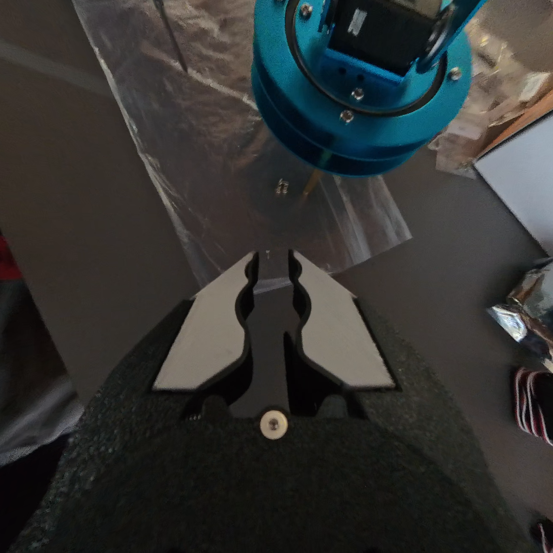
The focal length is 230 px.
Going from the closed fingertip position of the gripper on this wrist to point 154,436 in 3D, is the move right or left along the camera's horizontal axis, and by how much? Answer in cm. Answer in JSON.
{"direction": "left", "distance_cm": 2.5}

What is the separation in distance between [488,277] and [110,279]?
0.988ft

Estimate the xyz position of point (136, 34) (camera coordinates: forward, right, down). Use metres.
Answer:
(0.181, -0.109, -0.188)

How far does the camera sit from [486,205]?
21.0cm

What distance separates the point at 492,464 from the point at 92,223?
0.348 meters

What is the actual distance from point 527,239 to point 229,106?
287 mm

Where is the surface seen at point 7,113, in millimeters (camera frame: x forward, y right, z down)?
(161, -187, -113)

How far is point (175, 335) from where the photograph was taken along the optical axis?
0.078 m

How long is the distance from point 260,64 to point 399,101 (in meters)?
0.074

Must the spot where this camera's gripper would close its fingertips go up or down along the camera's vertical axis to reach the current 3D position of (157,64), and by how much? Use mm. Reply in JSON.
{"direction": "up", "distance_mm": 150}

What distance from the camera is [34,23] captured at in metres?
0.171

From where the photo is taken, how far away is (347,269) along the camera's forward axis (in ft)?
0.605

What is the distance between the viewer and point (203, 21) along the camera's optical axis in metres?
0.190

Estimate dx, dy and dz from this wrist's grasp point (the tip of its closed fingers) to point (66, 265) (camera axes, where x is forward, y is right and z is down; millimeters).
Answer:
(4, -141, 7)

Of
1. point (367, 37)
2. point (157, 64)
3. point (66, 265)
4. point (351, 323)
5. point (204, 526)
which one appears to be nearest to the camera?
point (204, 526)

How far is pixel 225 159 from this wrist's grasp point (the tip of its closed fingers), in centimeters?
8.9

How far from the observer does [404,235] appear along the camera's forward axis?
195 mm

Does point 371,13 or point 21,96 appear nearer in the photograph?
point 371,13

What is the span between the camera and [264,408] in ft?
0.536

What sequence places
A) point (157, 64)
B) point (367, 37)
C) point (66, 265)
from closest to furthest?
1. point (367, 37)
2. point (66, 265)
3. point (157, 64)

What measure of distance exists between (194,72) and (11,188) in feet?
0.511

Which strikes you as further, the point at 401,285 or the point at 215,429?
the point at 401,285

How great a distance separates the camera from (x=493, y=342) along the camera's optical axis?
19.4 cm

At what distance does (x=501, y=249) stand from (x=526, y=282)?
3.4 cm

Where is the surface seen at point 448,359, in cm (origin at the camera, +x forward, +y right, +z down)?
(18.7, 13.8, 6.7)

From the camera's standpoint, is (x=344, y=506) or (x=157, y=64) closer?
(x=344, y=506)

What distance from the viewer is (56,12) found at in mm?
174
